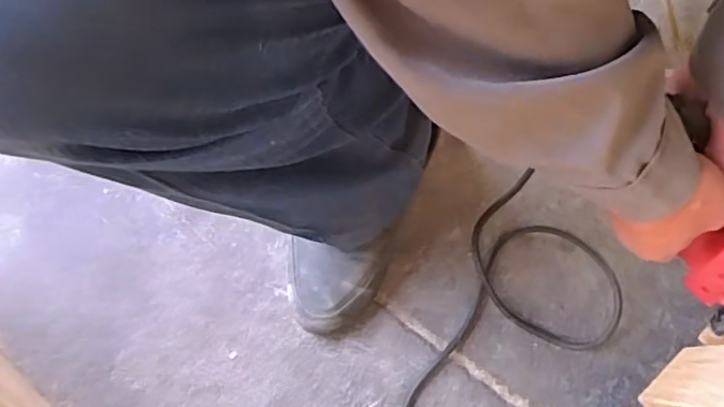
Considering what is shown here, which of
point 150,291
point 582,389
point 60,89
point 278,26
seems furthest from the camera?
point 150,291

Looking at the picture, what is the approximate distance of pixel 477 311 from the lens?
0.605 metres

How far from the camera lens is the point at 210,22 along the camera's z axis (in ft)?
0.778

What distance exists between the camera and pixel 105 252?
26.24 inches

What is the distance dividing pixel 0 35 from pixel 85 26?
0.024m

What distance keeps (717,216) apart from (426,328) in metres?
0.315

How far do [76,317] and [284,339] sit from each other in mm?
210

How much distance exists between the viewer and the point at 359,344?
61.3 cm

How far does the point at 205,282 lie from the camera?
2.131 feet

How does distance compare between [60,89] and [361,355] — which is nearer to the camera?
[60,89]

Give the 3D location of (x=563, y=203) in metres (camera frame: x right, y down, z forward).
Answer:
(0.213, 0.000, 0.625)

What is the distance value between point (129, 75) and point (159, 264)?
0.461 meters

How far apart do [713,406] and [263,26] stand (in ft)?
1.127

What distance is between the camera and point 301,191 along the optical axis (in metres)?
0.443

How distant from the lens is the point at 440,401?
589 mm

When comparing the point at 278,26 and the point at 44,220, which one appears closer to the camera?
the point at 278,26

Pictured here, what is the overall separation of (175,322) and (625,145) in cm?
48.3

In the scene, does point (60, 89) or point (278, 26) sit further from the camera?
point (278, 26)

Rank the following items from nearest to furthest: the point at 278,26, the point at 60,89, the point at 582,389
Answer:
the point at 60,89 → the point at 278,26 → the point at 582,389

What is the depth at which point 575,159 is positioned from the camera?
0.324 metres

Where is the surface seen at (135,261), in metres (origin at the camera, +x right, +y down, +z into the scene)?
(-0.230, 0.059, 0.664)

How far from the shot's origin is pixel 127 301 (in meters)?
0.654

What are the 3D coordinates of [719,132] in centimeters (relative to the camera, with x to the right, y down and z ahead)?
(23.0, -4.5, 37.2)
